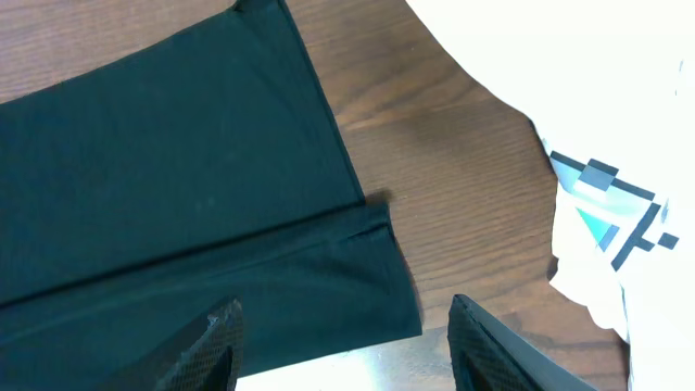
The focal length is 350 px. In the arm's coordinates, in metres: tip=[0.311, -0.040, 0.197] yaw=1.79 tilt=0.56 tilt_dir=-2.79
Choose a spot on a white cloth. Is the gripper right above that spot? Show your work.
White cloth: pixel (584, 63)
Spot straight below the gripper: (364, 266)
Offset right in the image: about 0.161 m
Offset up in the image: about 0.152 m
Image right, in the arm's axes = (cos(yaw), sin(yaw)) = (cos(1.79), sin(1.79)) = (-0.217, 0.976)
Image up, in the arm's axes = (-sin(yaw), cos(yaw)) = (-0.976, -0.217)
Move = offset right * image right + offset up * image up = 0.161 * (-0.217, 0.976) + 0.152 * (-0.976, -0.217) = (-0.183, 0.124) m
Target = tip + move = (0.311, -0.040) + (-0.183, 0.124) = (0.128, 0.084) m
Length of the move = sqrt((-0.183)^2 + 0.124^2) = 0.221 m
Lined up (within 0.02 m)? 0.221 >= 0.02, so no
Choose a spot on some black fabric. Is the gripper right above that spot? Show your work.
Black fabric: pixel (181, 200)
Spot straight below the gripper: (364, 266)
Offset right in the image: about -0.166 m
Offset up in the image: about 0.056 m
Image right, in the arm's axes = (cos(yaw), sin(yaw)) = (cos(1.79), sin(1.79)) = (-0.217, 0.976)
Image up, in the arm's axes = (-sin(yaw), cos(yaw)) = (-0.976, -0.217)
Move = offset right * image right + offset up * image up = -0.166 * (-0.217, 0.976) + 0.056 * (-0.976, -0.217) = (-0.019, -0.174) m
Target = tip + move = (0.311, -0.040) + (-0.019, -0.174) = (0.292, -0.214) m
Length of the move = sqrt((-0.019)^2 + (-0.174)^2) = 0.175 m
Lined up (within 0.02 m)? 0.175 >= 0.02, so no
